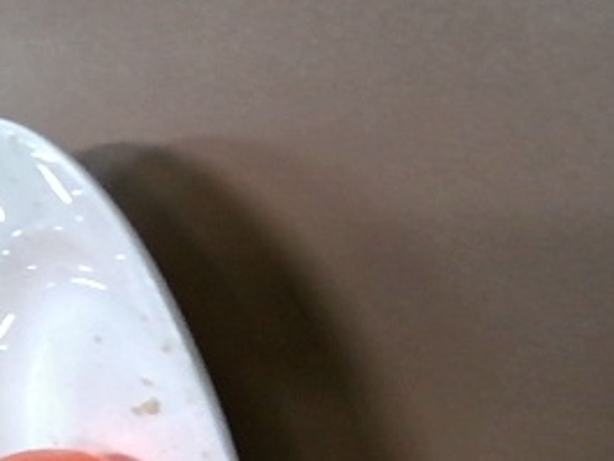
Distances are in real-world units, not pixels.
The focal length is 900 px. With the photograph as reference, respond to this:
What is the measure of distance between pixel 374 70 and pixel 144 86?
3.21 inches

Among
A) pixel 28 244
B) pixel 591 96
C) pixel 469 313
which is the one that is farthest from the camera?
pixel 28 244

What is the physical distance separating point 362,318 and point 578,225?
0.052m

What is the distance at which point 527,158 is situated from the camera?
15.6 cm

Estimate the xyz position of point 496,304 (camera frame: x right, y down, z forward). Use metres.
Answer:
(0.033, 0.013, 0.163)

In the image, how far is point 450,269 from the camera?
170mm

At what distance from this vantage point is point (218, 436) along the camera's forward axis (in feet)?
0.562

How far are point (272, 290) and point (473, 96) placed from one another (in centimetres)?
6.9

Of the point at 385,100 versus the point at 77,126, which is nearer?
the point at 385,100

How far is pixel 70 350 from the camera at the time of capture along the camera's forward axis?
27.4 centimetres

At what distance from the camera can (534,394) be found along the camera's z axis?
0.158m

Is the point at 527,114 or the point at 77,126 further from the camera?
the point at 77,126

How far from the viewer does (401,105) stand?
0.574 ft

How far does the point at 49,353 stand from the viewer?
283 millimetres

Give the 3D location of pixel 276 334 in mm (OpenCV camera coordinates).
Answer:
(-7, 24, 207)

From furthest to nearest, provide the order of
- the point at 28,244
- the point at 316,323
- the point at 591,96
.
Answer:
1. the point at 28,244
2. the point at 316,323
3. the point at 591,96

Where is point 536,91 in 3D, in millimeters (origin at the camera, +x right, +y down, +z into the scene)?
(37, -22, 154)

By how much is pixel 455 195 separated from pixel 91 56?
133mm

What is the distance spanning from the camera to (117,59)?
24.6cm

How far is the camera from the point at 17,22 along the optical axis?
11.40 inches

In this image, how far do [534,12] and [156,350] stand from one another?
0.431ft

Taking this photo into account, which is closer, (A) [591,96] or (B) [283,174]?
(A) [591,96]

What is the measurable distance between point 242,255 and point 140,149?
50 millimetres
